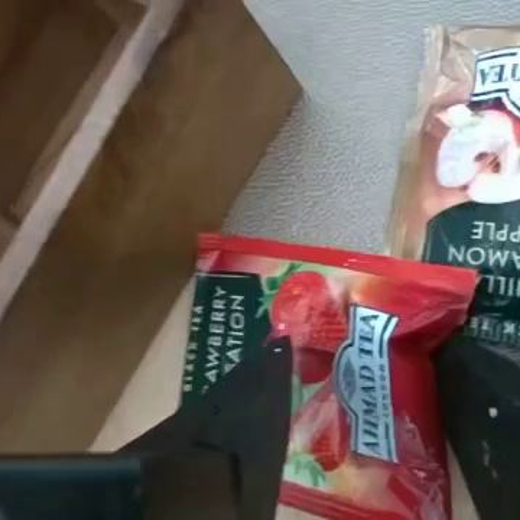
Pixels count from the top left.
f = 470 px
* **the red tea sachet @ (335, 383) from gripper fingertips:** 1.8 cm
